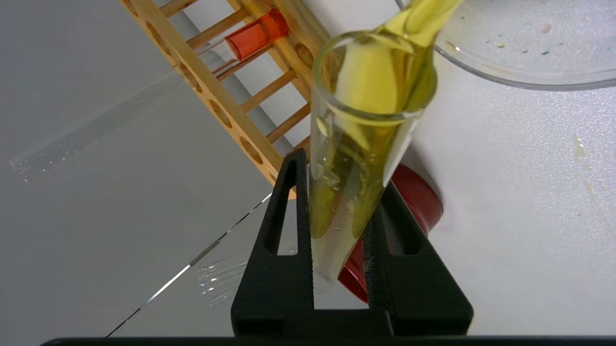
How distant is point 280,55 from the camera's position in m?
0.246

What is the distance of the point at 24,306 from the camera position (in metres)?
0.335

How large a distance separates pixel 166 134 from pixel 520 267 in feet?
1.260

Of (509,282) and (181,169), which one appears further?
(181,169)

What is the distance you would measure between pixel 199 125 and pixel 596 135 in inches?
14.80

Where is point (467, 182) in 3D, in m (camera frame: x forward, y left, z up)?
(0.201, -0.106, -0.008)

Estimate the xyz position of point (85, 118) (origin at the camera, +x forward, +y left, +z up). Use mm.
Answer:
(362, 258, 62)

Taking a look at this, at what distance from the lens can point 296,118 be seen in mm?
241

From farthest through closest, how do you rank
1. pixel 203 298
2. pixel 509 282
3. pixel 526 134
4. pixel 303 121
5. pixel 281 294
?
1. pixel 203 298
2. pixel 303 121
3. pixel 509 282
4. pixel 526 134
5. pixel 281 294

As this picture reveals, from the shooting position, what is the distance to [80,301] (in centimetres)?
34.8

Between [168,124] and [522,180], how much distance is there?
1.210ft

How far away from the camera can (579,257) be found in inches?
6.73

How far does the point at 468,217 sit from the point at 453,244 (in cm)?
5.4

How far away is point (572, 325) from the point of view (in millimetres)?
218

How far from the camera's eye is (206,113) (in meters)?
0.402

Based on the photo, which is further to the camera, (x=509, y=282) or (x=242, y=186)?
(x=242, y=186)

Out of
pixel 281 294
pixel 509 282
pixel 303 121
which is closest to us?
pixel 281 294

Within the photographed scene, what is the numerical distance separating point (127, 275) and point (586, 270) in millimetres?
418

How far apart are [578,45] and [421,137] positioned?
12.1cm

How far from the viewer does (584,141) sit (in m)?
0.128

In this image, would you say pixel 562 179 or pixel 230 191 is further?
pixel 230 191

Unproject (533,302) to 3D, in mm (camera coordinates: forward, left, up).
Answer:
(236, -176, -102)

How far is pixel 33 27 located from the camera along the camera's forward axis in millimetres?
353
